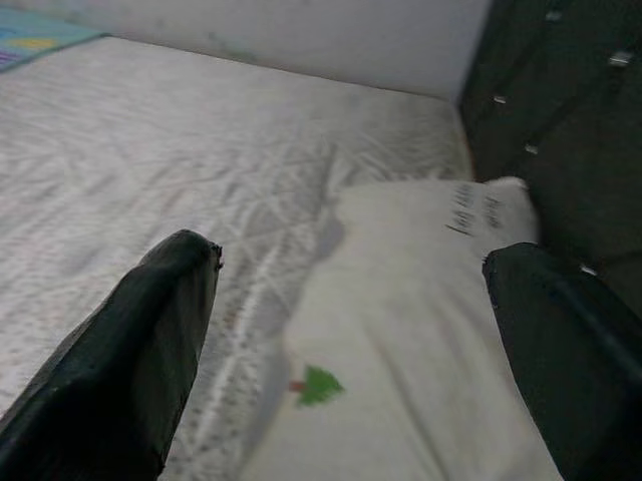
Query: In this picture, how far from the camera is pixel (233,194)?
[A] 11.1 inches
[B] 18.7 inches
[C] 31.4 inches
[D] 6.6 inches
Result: C
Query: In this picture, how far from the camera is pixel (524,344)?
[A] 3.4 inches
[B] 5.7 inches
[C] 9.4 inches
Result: A
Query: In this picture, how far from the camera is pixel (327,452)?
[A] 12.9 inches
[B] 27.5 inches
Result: A
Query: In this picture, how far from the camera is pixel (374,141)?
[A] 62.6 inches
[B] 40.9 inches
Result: B
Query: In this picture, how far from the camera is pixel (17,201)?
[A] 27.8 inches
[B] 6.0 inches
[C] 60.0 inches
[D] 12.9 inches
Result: A
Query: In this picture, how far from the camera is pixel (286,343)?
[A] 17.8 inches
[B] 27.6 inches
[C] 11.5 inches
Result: A
